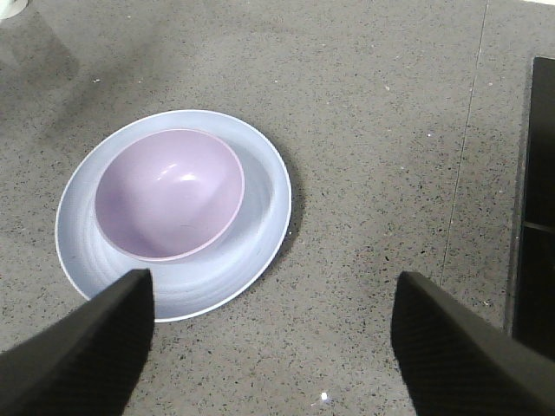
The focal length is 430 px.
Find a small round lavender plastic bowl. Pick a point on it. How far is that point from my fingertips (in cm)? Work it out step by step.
Where the fingertips would meet: at (277, 300), depth ≈ 12.0 cm
Small round lavender plastic bowl: at (170, 192), depth ≈ 42.2 cm
Forward = object depth − fingertip depth = 42.2 − 12.0 = 30.2 cm
Right of the fingertips ≈ -10.5 cm
Down from the fingertips ≈ -3.1 cm
Straight-line distance = √(forward² + right² + down²) = √(30.2² + (-10.5)² + (-3.1)²) = 32.1 cm
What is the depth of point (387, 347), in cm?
35.3
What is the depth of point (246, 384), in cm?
34.7
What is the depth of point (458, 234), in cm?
39.6
